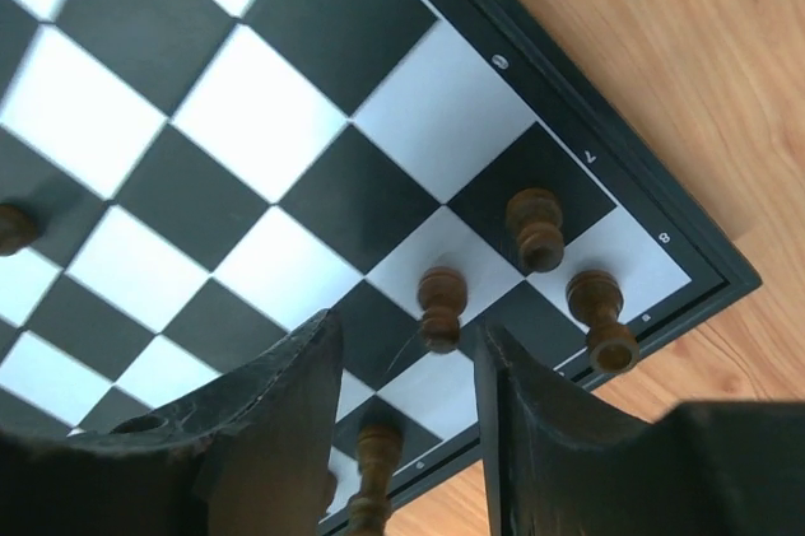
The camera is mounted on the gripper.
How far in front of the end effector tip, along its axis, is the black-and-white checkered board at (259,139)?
4.1 cm

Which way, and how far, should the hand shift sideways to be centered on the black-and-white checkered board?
Left by 4.1 cm

